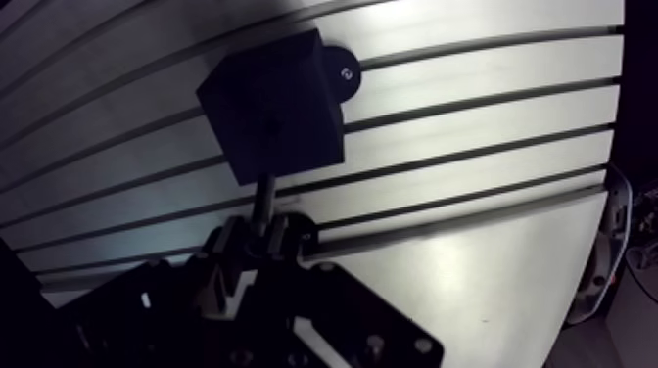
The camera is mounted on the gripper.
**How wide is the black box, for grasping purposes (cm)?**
7.6

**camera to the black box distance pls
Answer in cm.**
21.8

